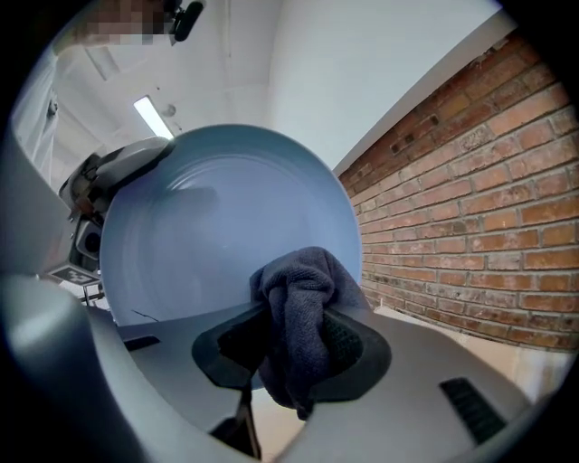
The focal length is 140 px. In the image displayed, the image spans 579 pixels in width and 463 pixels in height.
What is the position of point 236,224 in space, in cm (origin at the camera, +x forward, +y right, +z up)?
(14.2, -5.8, 0.8)

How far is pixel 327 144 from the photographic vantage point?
26.43 inches

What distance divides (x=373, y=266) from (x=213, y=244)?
86.4 centimetres

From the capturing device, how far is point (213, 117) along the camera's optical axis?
1.700 meters

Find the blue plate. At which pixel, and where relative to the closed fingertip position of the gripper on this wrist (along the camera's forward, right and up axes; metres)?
(227, 217), offset (0.035, -0.062, 0.069)

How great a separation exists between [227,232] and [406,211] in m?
0.653

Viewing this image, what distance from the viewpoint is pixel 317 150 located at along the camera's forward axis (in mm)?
791

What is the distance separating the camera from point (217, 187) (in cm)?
14.1

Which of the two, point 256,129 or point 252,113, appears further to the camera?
point 252,113

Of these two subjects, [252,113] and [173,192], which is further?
[252,113]

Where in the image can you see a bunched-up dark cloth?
(304,307)

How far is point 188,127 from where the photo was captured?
1.701 meters

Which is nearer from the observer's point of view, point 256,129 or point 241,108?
point 256,129

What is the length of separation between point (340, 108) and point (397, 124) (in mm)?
263

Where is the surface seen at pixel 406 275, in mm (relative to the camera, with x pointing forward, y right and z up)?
(513, 547, -205)

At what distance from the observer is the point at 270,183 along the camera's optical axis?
14.7cm

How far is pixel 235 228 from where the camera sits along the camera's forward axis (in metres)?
0.142

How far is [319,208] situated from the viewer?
14.8 centimetres

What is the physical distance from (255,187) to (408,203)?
0.612m
